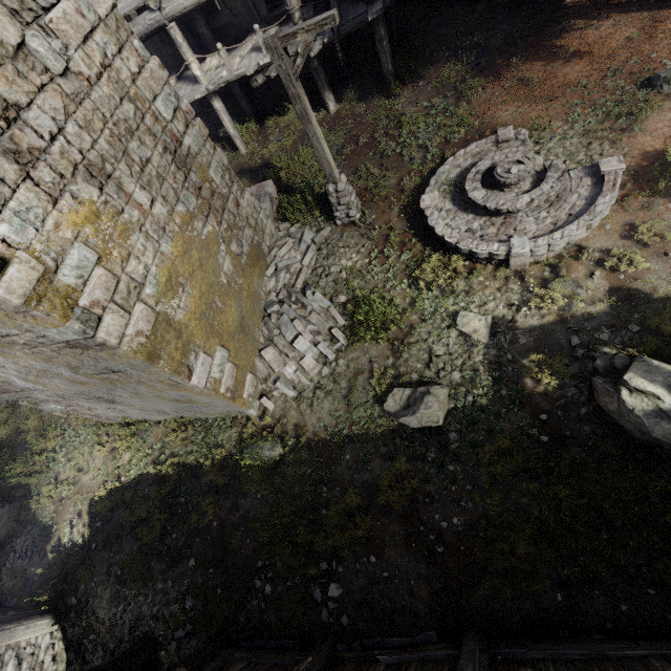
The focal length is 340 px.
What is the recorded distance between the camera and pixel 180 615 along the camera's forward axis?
725cm

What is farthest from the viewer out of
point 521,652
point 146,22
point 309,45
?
point 146,22

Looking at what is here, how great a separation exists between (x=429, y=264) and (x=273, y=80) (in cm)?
1241

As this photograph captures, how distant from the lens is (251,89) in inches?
591

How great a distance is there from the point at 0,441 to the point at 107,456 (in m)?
6.36

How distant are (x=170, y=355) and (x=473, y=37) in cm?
1468

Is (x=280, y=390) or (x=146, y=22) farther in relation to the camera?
(x=146, y=22)

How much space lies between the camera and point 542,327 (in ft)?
22.6

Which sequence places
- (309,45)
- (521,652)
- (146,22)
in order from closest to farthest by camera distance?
(521,652), (309,45), (146,22)

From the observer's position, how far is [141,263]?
6105mm

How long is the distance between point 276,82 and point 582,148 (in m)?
12.6

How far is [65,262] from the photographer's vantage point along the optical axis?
489 centimetres

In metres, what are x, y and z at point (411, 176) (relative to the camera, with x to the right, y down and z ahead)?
(2.31, -4.83, 10.21)

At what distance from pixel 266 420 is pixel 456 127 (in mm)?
10321

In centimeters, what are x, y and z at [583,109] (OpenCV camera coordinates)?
(641, -585, 868)

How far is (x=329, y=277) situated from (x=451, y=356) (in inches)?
167

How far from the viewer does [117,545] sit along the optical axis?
29.0 ft

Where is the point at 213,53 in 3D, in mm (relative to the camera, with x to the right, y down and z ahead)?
(-4446, -10246, 12211)

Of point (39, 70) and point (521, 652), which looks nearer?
point (521, 652)

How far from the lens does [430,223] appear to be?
845 cm

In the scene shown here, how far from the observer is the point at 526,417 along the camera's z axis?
20.7 feet

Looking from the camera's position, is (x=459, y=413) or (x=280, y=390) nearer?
(x=459, y=413)

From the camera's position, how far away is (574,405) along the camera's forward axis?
6.08m
